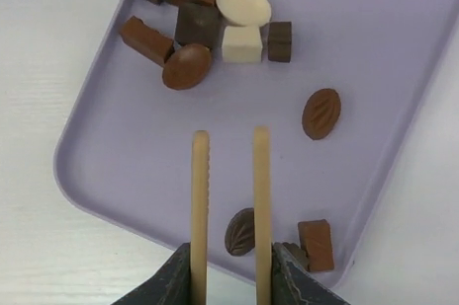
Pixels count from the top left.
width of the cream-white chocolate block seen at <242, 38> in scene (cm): 2.6
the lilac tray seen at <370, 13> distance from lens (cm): 30.4
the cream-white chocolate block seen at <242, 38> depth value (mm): 279
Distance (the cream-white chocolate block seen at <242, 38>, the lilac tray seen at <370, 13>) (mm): 98
